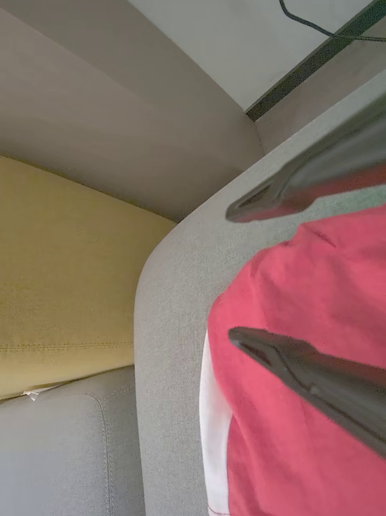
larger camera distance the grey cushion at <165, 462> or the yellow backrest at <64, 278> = yellow backrest
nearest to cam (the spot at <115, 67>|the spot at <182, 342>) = spot at <182, 342>
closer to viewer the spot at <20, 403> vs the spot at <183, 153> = spot at <183, 153>
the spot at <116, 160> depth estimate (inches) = 19.5
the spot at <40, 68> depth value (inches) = 13.9
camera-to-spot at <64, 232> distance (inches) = 16.1
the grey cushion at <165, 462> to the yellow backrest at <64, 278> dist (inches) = 10.5
